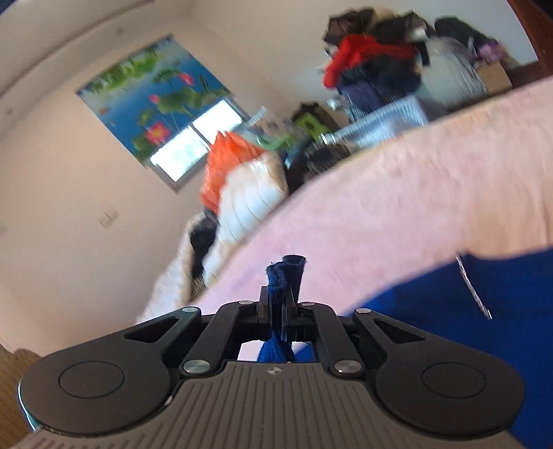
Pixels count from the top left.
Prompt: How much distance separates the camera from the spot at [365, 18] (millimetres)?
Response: 1240 millimetres

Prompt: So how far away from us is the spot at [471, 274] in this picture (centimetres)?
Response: 21.1 centimetres

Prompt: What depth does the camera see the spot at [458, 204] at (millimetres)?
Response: 295 millimetres

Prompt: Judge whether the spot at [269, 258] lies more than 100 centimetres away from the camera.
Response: No

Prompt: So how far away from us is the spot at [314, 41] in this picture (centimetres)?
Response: 196.0 centimetres

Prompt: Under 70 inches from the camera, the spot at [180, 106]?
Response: No

